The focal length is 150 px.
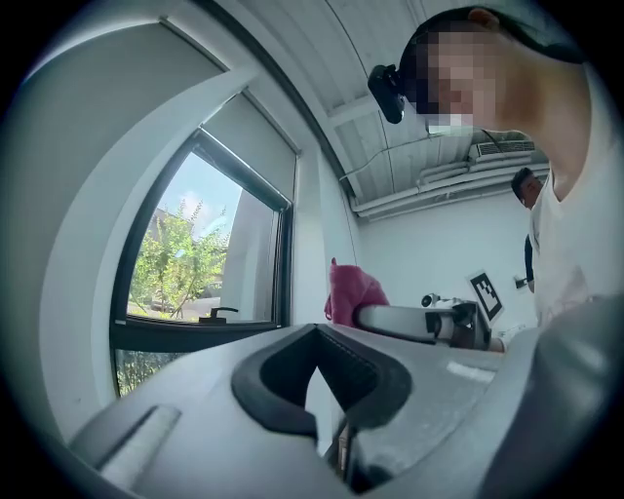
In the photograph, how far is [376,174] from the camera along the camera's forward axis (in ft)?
6.257

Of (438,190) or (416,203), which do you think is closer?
(438,190)

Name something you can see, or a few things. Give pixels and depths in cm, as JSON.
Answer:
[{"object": "red cloth", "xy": [351, 293], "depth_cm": 13.5}]

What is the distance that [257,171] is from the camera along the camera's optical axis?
0.770m

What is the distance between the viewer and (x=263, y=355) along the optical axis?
6.2cm

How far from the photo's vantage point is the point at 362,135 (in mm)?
1384

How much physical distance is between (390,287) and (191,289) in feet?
7.091

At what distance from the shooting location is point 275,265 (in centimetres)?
86.7

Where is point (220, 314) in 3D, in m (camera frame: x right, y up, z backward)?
(-0.403, -0.283, -0.552)

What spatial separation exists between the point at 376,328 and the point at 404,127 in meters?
2.048

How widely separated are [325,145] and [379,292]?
65.30 inches

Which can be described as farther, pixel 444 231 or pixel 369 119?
pixel 444 231

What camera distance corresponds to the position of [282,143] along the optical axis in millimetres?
1098

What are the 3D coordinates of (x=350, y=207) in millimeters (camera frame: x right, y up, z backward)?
(554, 633, -2094)

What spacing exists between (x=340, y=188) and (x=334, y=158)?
0.390m

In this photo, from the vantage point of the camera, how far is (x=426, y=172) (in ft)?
5.361

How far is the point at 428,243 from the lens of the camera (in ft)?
5.947

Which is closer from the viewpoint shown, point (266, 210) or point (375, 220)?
point (266, 210)
